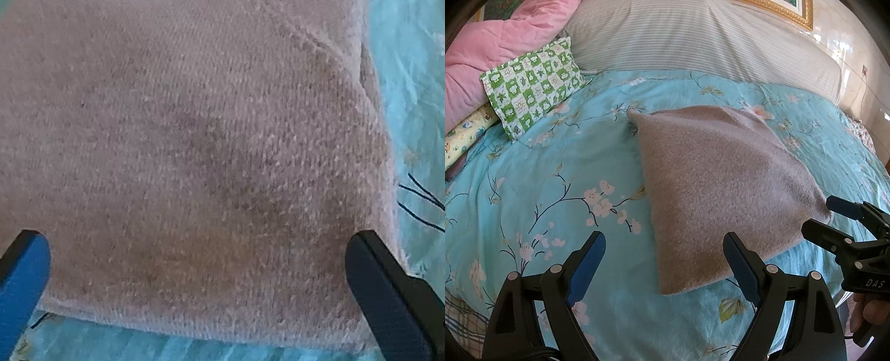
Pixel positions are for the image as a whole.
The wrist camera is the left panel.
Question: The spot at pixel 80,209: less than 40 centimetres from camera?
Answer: Yes

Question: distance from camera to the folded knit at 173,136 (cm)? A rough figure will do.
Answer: Roughly 16 centimetres from the viewpoint.

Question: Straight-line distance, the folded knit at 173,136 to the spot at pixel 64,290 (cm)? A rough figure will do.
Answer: I'd say 7 centimetres.

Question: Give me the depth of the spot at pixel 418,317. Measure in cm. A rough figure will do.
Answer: I'd say 8 centimetres.

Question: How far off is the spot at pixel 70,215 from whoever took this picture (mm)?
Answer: Somewhere near 151 millimetres.

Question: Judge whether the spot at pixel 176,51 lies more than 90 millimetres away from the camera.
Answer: Yes

